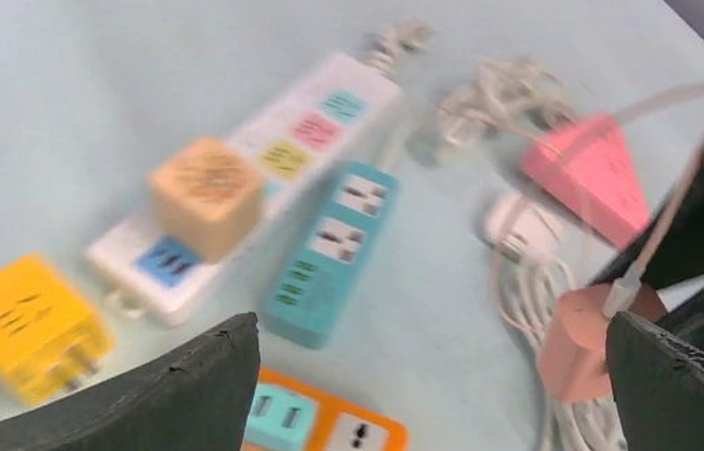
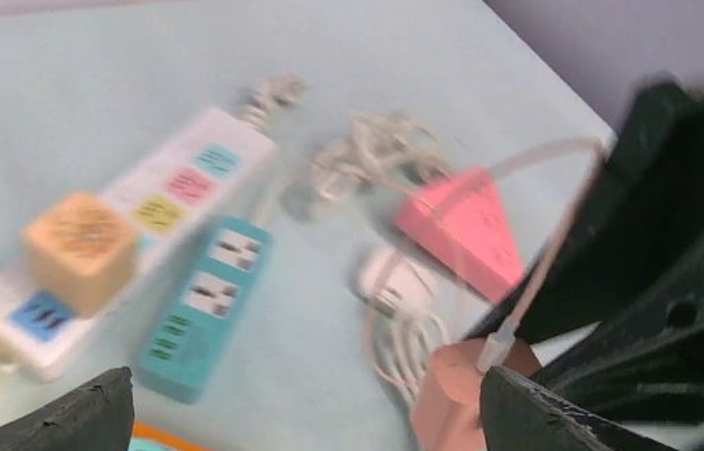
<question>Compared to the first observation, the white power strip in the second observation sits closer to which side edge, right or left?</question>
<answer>left</answer>
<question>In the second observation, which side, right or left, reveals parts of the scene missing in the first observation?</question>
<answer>right</answer>
